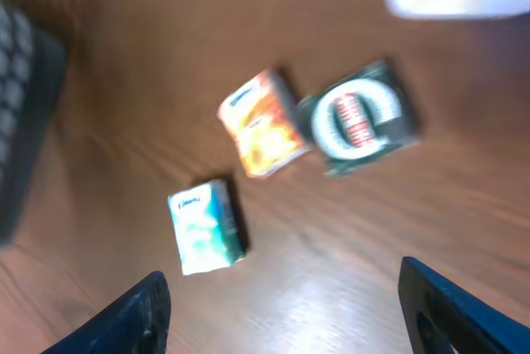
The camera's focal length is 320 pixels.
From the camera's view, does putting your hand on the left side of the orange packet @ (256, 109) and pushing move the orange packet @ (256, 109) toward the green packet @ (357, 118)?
Yes
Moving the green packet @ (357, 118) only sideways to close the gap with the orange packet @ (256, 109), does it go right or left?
Left
